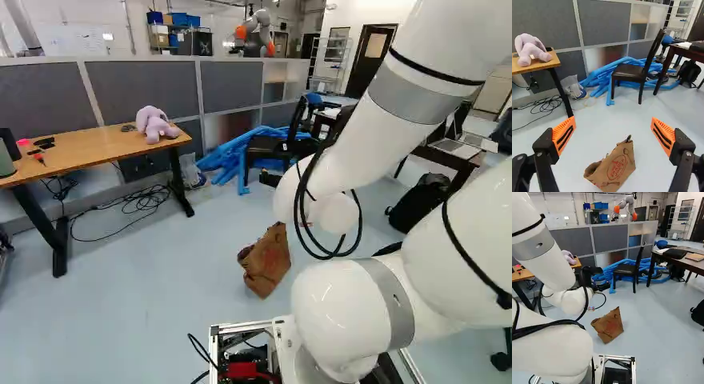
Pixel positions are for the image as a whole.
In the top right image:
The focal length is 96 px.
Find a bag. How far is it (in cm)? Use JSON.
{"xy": [615, 170], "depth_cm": 69.3}
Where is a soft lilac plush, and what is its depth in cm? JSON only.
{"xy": [532, 49], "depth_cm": 73.9}
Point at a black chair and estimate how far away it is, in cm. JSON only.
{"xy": [629, 72], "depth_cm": 127.5}
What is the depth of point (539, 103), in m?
1.435
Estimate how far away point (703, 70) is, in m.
2.354
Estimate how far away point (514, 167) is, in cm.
9.1
